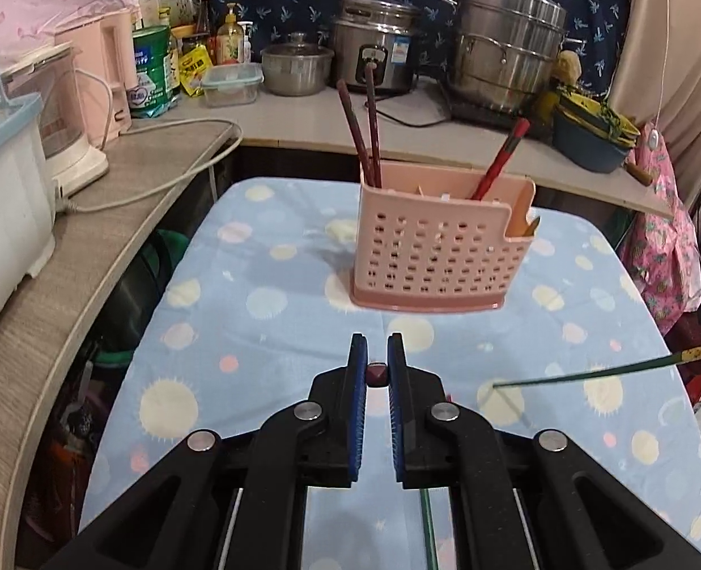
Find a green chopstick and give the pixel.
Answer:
(591, 378)

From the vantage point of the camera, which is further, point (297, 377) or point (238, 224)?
point (238, 224)

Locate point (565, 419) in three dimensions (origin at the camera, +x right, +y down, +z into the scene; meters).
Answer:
(0.219, 0.146, 0.293)

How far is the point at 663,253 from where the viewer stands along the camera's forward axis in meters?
0.69

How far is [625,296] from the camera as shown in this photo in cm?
41.7

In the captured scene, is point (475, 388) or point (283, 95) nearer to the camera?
point (475, 388)

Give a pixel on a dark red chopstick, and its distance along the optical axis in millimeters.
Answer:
(378,375), 118 millimeters

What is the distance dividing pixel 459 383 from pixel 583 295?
0.25 meters

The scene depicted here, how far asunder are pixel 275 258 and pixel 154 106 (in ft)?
1.79

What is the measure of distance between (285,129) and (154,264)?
0.37 m

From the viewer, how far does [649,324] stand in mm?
379

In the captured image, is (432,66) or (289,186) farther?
(432,66)

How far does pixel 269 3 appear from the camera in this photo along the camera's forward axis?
2.781 feet

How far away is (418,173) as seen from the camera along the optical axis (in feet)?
1.10

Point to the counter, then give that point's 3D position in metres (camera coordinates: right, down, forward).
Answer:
(163, 159), at (-0.298, -0.188, 0.465)

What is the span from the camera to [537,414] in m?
0.30

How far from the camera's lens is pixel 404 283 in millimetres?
362

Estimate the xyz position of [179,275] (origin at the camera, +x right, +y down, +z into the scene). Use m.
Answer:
(-0.215, -0.008, 0.400)

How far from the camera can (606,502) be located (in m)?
0.04

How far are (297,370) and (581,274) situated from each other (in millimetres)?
431

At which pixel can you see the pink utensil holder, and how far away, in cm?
(436, 253), 32.9 cm
